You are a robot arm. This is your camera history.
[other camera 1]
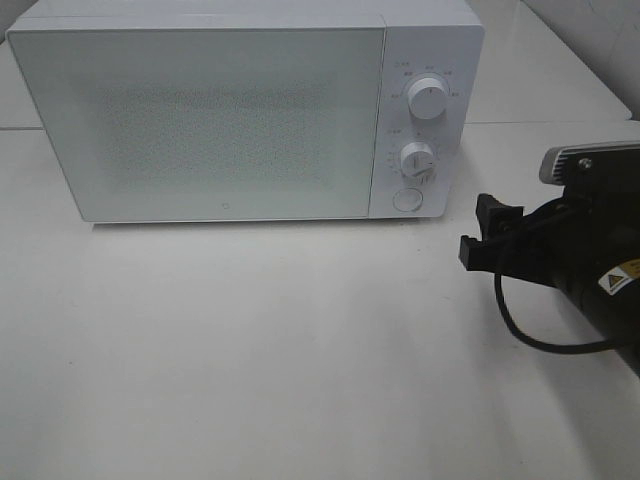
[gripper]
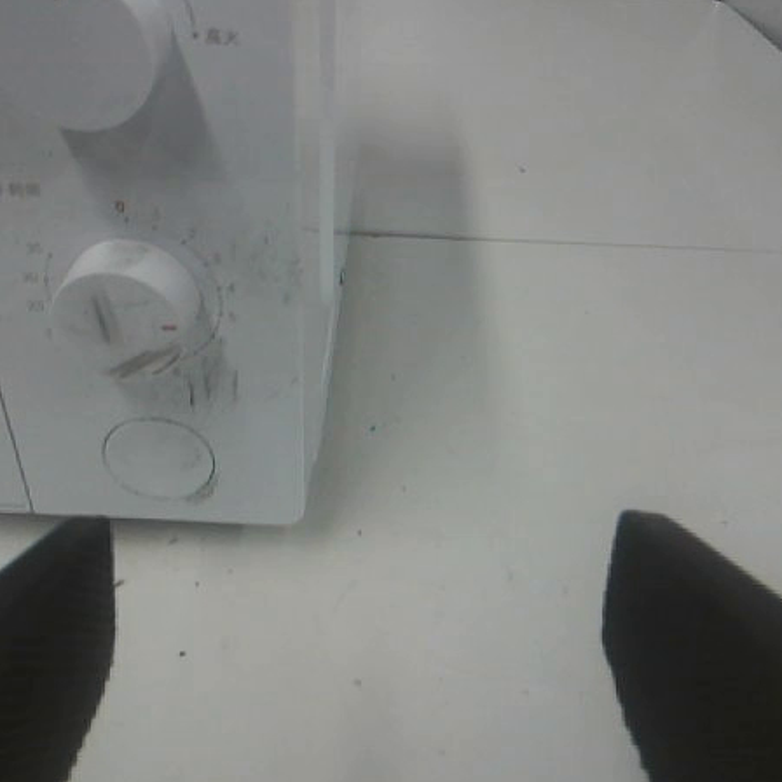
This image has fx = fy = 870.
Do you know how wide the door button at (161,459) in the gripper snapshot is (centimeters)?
3.5
